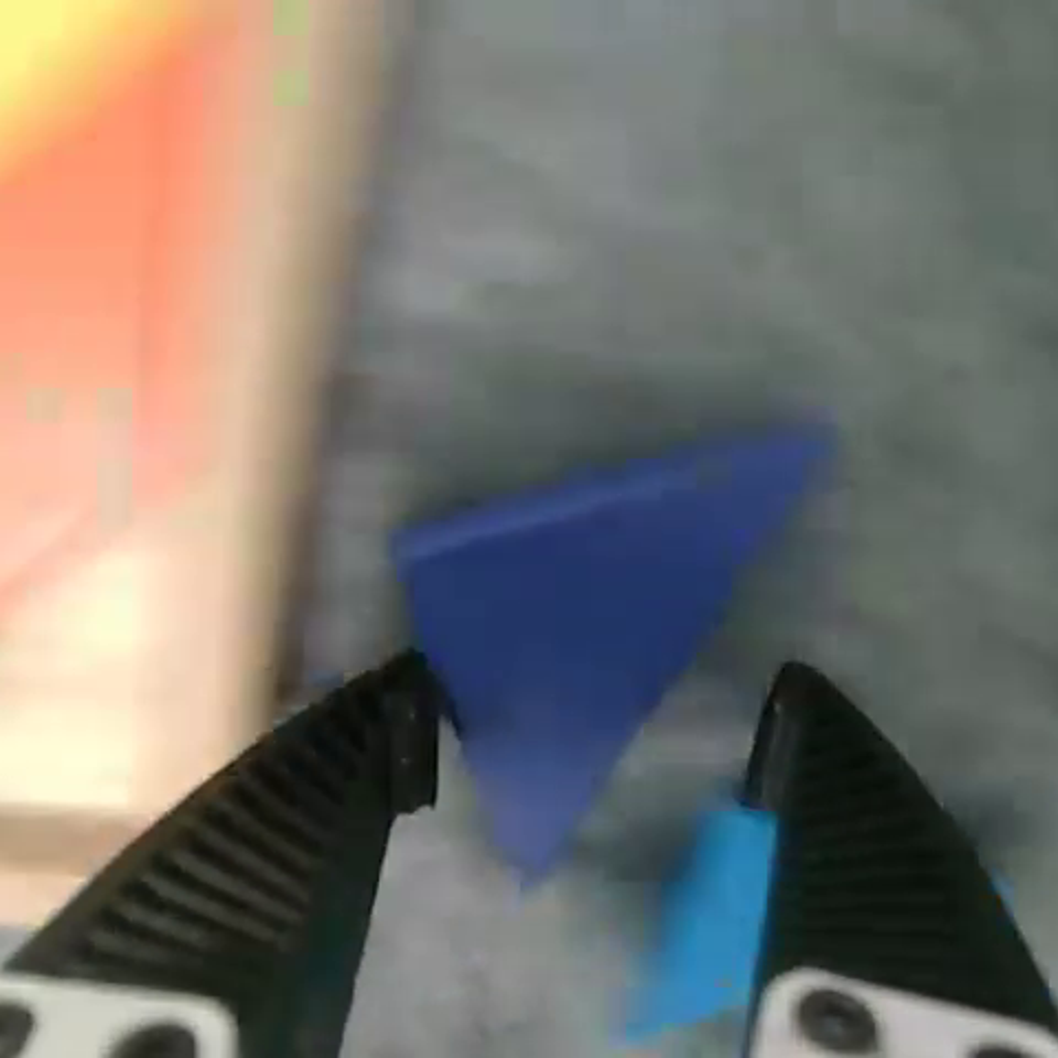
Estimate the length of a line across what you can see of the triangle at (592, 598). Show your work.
True size ≈ 3.0 cm
Edge pixels: (463, 509), (689, 666)
Size in the image = √((689 - 463)² + (666 - 509)²) = 275 px
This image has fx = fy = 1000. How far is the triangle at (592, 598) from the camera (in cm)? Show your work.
Distance from the camera = focal length × true size / size in the image = 1000 × 3.0 / 275 = 10.9 cm
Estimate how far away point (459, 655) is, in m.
0.110
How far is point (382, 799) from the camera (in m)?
0.108
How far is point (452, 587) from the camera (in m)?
0.107
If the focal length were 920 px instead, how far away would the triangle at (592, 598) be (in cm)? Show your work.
Distance from the camera = focal length × true size / size in the image = 920 × 3.0 / 275 = 10.0 cm
